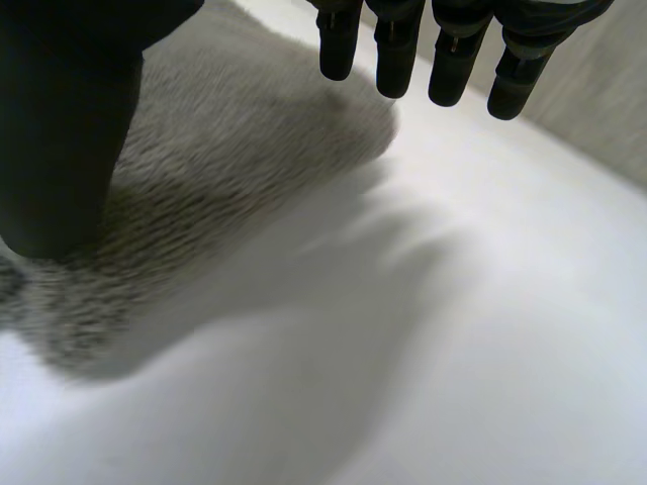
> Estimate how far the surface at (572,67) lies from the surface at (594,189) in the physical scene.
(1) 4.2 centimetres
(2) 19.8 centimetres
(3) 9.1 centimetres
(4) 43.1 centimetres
(2)
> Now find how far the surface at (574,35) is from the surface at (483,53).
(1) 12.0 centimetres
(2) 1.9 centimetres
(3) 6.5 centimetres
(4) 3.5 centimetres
(1)
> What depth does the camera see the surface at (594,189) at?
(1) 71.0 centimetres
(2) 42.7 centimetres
(2)
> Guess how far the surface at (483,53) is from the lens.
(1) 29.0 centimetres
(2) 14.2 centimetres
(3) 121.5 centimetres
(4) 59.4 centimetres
(4)
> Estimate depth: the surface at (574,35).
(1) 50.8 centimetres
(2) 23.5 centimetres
(1)
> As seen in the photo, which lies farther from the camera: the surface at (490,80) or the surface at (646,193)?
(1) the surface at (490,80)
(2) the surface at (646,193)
(1)
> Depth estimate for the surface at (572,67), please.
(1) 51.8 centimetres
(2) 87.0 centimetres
(1)
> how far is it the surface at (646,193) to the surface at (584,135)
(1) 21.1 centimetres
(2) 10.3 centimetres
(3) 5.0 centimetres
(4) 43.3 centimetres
(2)
